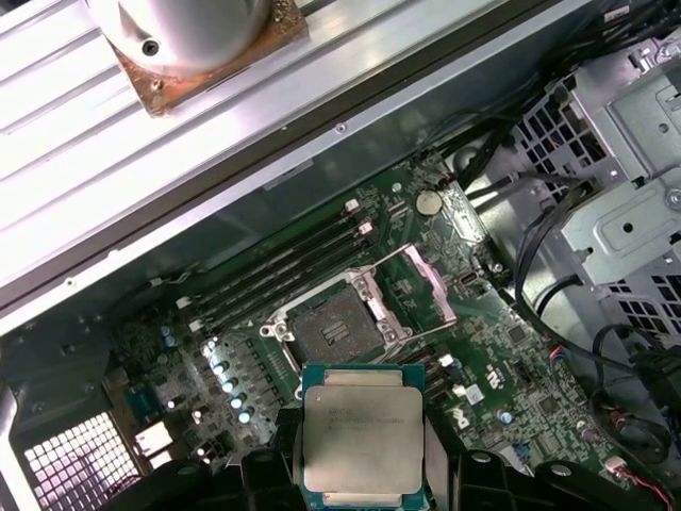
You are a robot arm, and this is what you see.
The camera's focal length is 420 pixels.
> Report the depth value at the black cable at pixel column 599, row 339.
That's 31.3 centimetres.
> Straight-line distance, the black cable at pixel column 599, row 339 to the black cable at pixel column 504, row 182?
Just about 14.1 centimetres.
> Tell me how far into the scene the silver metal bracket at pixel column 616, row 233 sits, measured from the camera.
Around 24.9 centimetres.
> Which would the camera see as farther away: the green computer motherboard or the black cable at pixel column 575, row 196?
The farther one is the green computer motherboard.
